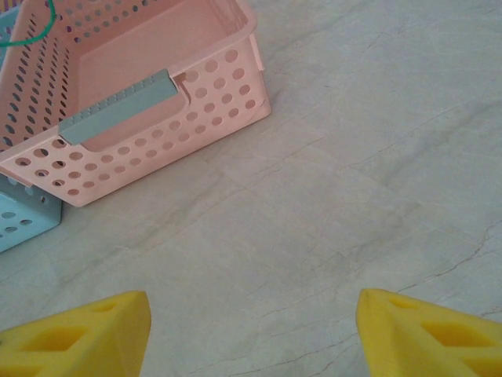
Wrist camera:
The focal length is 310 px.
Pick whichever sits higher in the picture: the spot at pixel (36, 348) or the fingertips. the fingertips
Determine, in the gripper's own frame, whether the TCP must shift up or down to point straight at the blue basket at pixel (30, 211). down
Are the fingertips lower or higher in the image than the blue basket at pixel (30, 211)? lower
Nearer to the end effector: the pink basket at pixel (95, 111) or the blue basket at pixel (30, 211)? the pink basket
